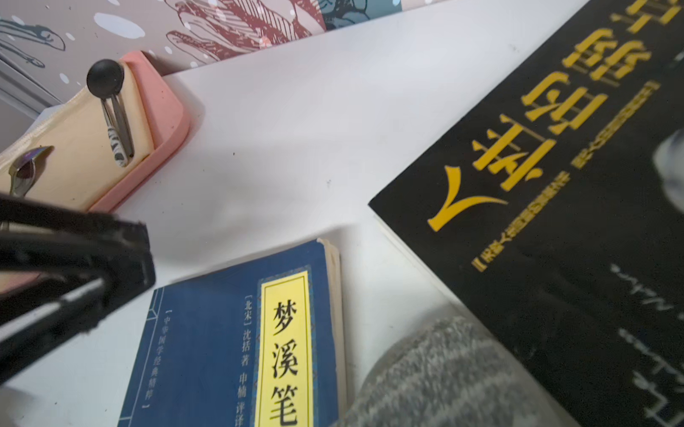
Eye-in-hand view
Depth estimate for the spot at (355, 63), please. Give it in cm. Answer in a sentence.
From where the picture was taken, the spot at (355, 63) is about 23.4 centimeters away.
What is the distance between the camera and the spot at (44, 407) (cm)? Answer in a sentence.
Seen from the camera, the spot at (44, 407) lies at a depth of 18.4 centimeters.
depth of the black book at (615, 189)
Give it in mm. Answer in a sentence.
The camera sees the black book at (615, 189) at a depth of 109 millimeters.
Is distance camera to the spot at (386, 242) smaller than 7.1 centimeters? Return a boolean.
false
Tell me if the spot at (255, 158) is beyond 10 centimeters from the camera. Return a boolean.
true
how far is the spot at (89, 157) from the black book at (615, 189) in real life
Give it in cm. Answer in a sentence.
distance from the black book at (615, 189) to the spot at (89, 157) is roughly 42.3 centimeters
